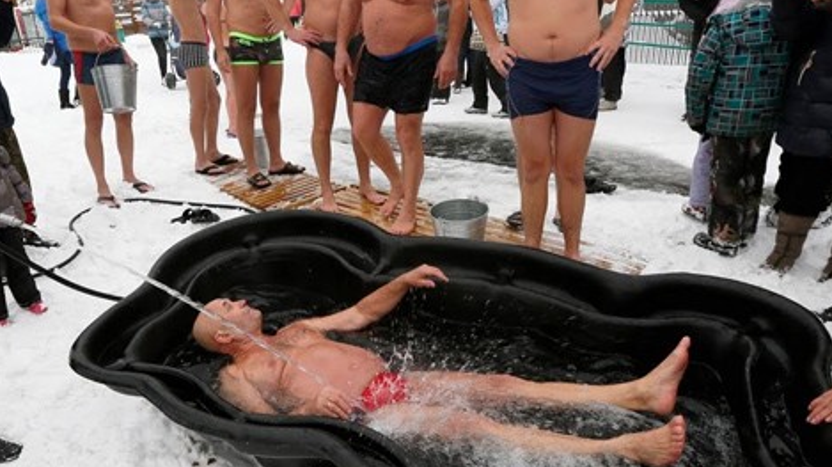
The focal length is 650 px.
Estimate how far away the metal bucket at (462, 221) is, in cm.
408.2
